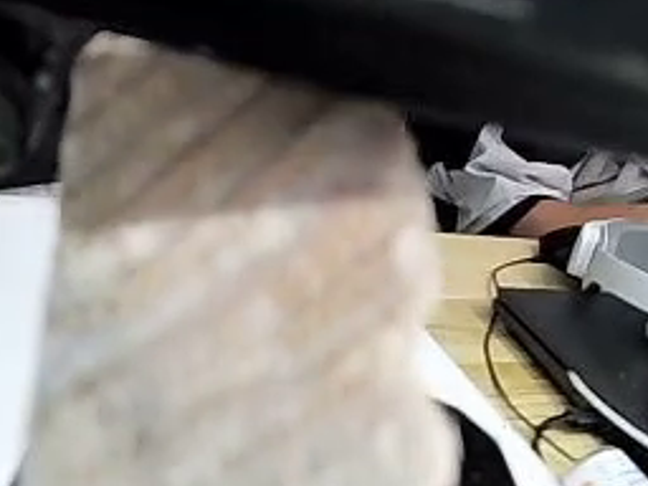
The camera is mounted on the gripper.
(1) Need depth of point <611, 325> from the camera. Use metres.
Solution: 0.643 metres.
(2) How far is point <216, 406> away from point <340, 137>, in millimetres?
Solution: 22 millimetres.
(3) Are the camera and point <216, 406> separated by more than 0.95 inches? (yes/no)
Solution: Yes.
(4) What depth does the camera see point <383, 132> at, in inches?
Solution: 2.3 inches.
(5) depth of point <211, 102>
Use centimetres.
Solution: 5.7 centimetres.
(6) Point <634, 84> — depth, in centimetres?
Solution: 4.2 centimetres.
